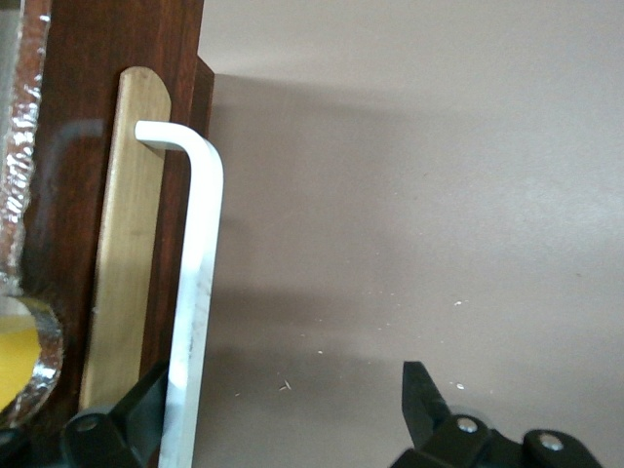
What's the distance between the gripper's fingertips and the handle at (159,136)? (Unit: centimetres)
11.3
